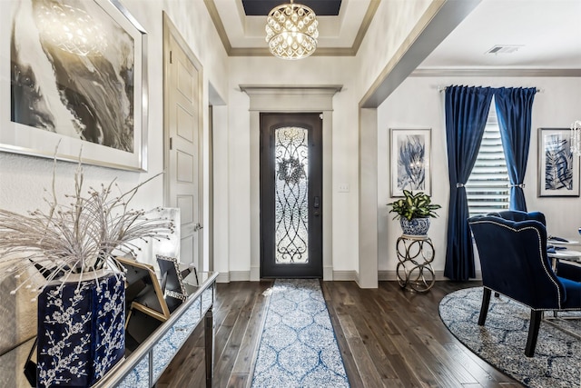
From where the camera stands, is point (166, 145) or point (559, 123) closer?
point (166, 145)

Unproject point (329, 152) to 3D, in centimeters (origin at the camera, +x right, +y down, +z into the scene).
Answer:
(55, -59, 384)

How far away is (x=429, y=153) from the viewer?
3.96 meters

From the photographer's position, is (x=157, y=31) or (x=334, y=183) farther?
(x=334, y=183)

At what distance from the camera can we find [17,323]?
2.73 feet

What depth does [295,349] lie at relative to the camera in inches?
84.4

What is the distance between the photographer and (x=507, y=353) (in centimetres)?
209

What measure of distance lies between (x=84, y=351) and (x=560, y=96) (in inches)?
232

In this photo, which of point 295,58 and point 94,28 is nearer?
point 94,28

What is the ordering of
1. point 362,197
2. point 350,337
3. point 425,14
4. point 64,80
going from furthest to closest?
point 362,197 > point 350,337 > point 425,14 > point 64,80

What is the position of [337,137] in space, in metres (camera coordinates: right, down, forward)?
(0.67, -0.81, 3.86)

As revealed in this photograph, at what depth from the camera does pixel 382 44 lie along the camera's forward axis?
2.70m

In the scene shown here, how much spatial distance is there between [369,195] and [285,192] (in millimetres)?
1170

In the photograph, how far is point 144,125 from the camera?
1584 millimetres

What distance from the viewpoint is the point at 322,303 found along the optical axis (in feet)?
10.1

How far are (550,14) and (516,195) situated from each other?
222 cm

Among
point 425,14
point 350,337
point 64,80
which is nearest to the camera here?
point 64,80

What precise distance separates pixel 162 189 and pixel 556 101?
544cm

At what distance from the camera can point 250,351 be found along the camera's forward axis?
2119 mm

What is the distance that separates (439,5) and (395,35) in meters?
0.80

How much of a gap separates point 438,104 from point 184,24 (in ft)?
11.6

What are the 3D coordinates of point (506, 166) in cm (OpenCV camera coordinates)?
(318, -40, 398)

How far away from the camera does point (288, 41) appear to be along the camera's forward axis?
2477 millimetres
